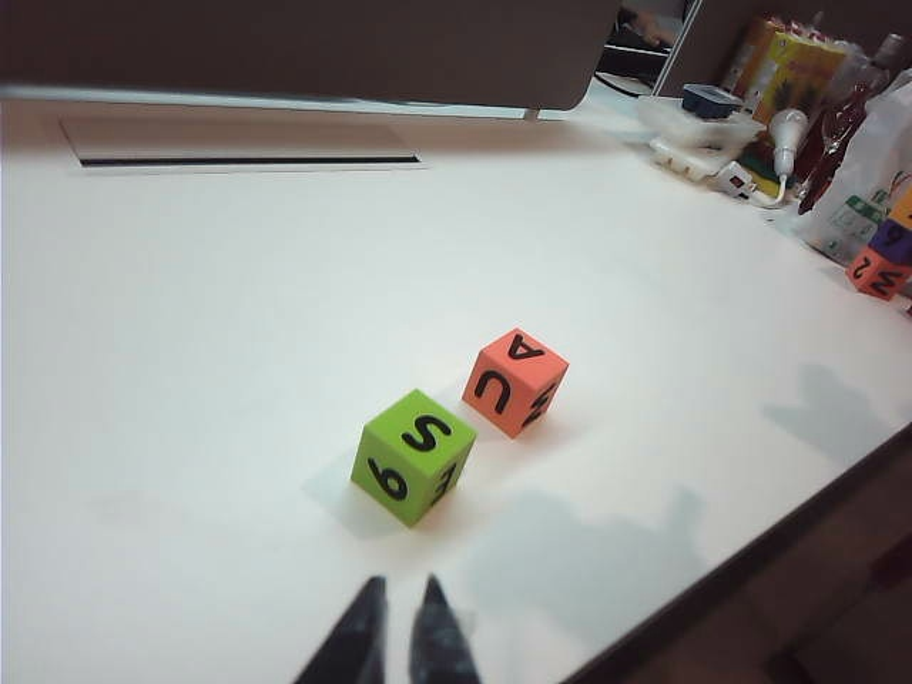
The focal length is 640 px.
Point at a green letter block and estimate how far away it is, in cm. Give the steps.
Location: (416, 445)
Opposite edges: (375, 497), (445, 411)
Size in the image = √((445 − 375)² + (497 − 411)²) = 111 px
Real size ≈ 6.6 cm
Distance = focal length × real size / size in the image = 640 × 6.6 / 111 = 38.1 cm
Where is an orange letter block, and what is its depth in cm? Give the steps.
Location: (517, 374)
Opposite edges: (487, 417), (540, 344)
Size in the image = √((540 − 487)² + (417 − 344)²) = 90 px
Real size ≈ 6.6 cm
Distance = focal length × real size / size in the image = 640 × 6.6 / 90 = 46.9 cm
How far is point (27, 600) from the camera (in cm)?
29.7
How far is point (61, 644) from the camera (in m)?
0.29
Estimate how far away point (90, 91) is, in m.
0.67
